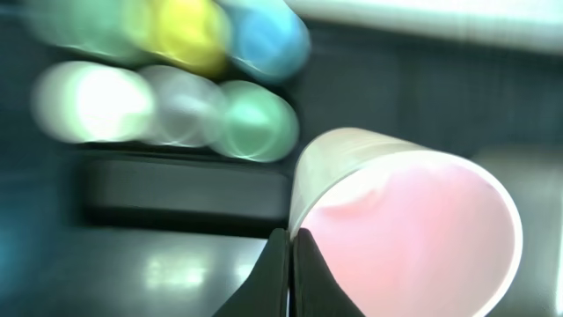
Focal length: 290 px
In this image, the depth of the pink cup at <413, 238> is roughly 14 centimetres.
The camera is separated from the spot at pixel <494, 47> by 36 centimetres.
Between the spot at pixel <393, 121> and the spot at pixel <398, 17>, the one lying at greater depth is the spot at pixel <393, 121>.
